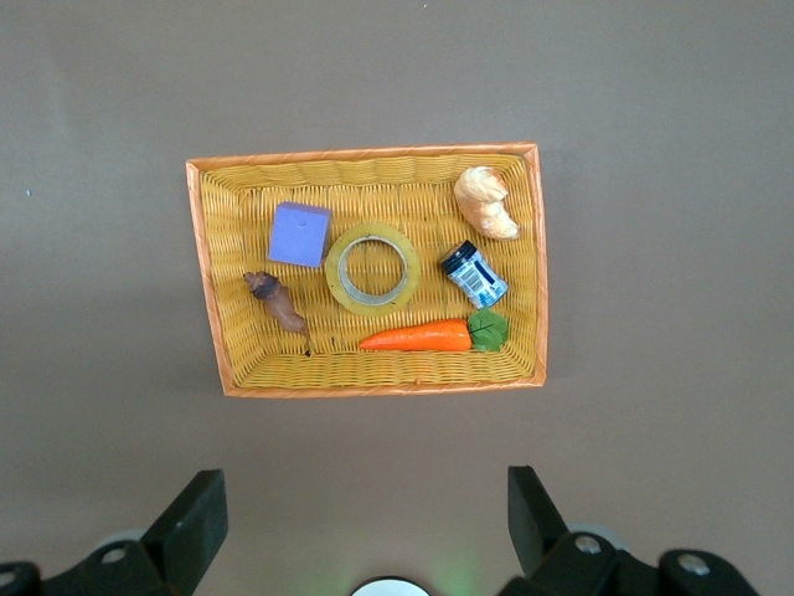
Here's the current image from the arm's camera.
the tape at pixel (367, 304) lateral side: Left.
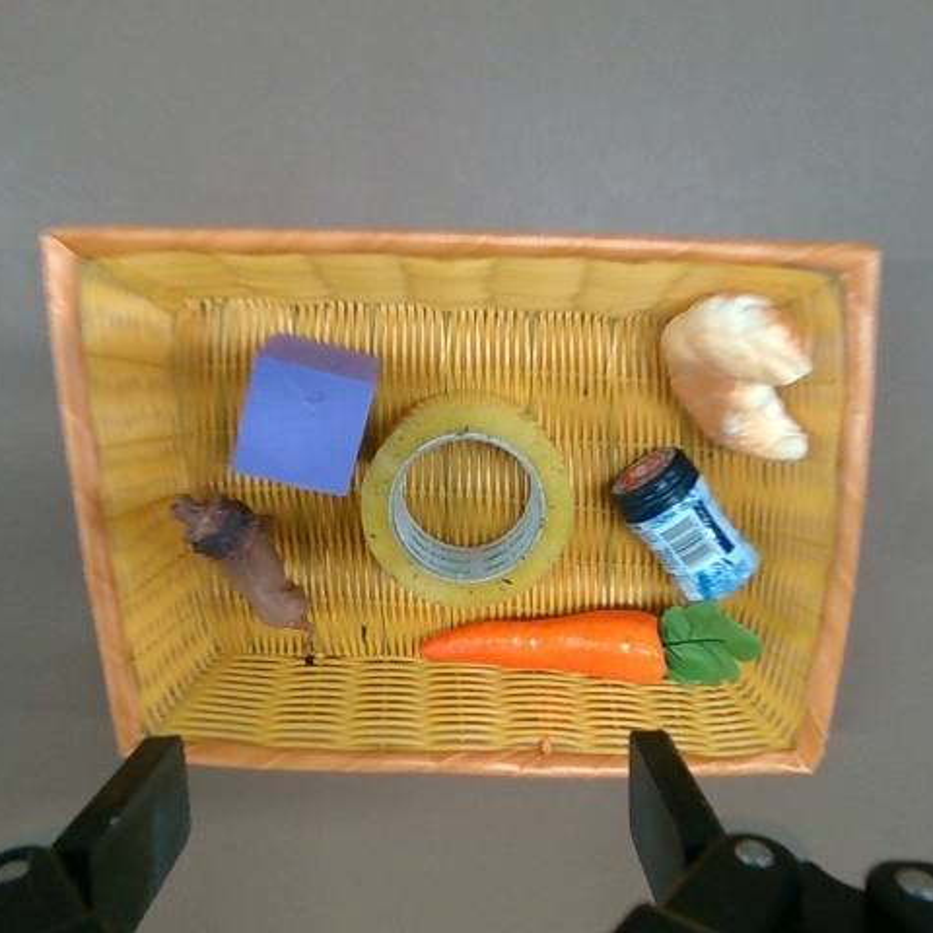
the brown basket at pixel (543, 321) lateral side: Right.
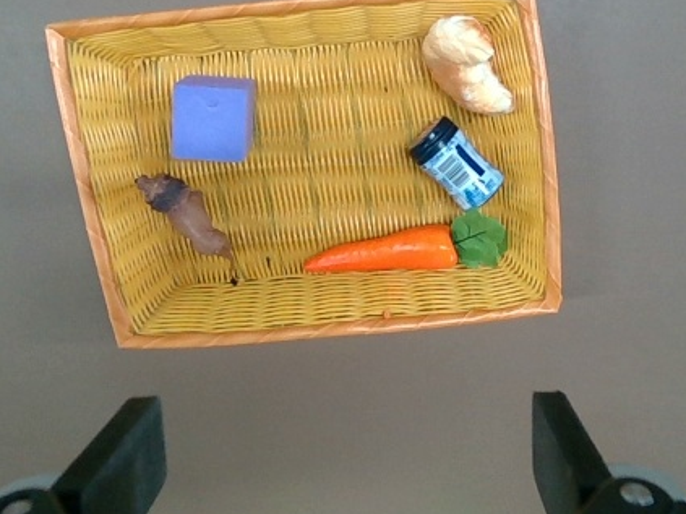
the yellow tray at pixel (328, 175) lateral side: Left.
